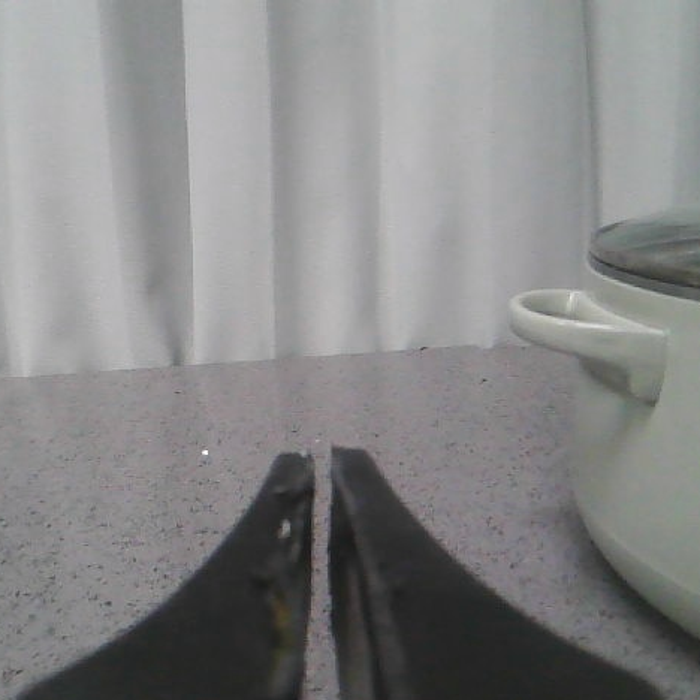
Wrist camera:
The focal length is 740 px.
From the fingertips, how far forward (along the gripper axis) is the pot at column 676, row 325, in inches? 5.2 inches
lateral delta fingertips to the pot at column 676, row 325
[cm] right 12.1 centimetres
